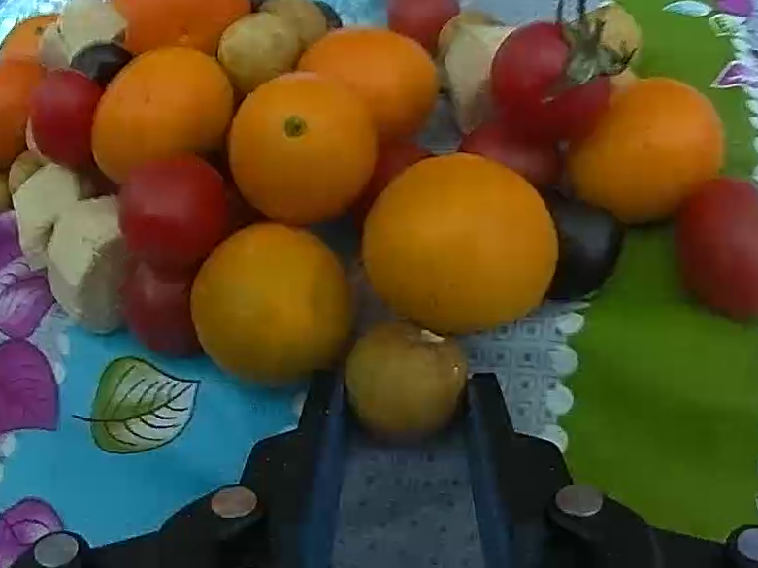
In image coordinates, must the fruits move up or down to reach the small brown fruit seen at (407, 380)?
down
Is one of the fruits too broad to fit between fingers with a 0.056 m opening?
No
